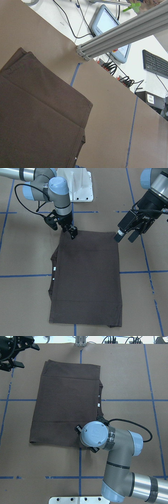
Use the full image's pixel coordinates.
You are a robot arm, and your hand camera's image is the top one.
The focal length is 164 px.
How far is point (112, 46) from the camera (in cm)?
53.5
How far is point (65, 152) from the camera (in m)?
0.526
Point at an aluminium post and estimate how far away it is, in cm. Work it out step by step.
Position in the image: (125, 31)
Edges: (127, 20), (135, 41)
Span in the image = sqrt((135 - 127)^2 + (41 - 20)^2) = 22 px
Real span ≈ 6.3 cm
Depth = focal length * real span / span in the image = 164 * 6.3 / 22 = 47.0 cm
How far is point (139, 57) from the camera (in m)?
1.121
